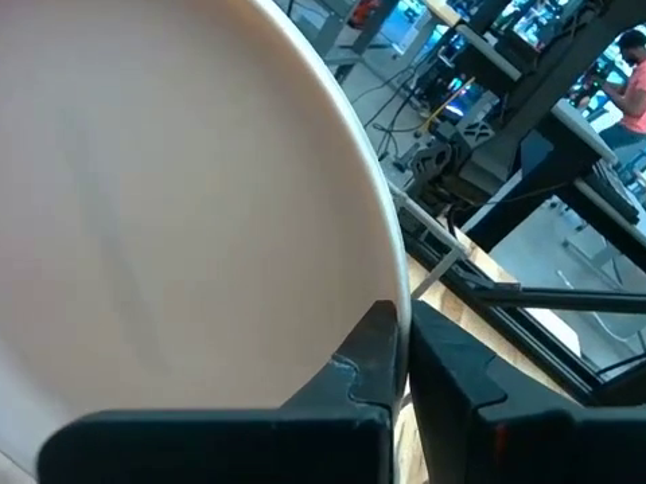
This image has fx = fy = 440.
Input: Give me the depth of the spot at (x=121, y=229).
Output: Depth: 0.146 m.
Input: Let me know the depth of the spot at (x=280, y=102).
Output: The depth is 0.105 m.
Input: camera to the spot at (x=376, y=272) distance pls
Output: Depth: 0.106 m.
